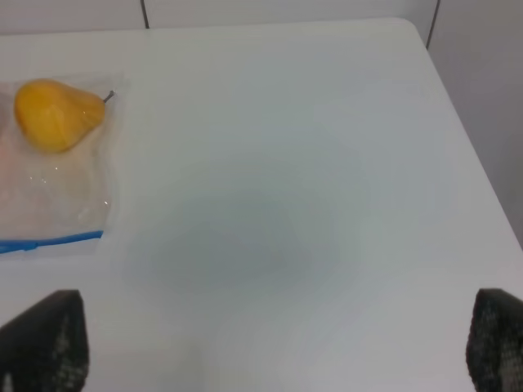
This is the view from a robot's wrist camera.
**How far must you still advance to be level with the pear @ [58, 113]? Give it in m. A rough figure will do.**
0.36 m

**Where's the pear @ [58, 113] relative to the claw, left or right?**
Left

